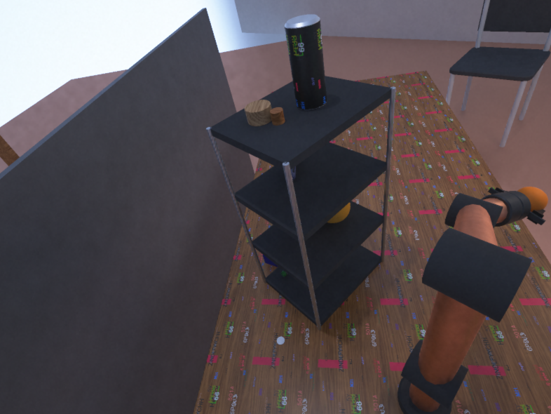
point-to-point distance the cylinder @ (258, 112)–the can @ (306, 61) (centimetres): 11
deeper of the point at (320, 154) and the can @ (306, 61): point at (320, 154)
3D distance between the point at (207, 201) and the point at (316, 170) (centimetres): 89
the point at (409, 386) distance from the point at (320, 154) (centimetres): 50
the cylinder @ (258, 112) distance from viewpoint (centimetres): 51
the point at (409, 386) distance from lens (centimetres): 60
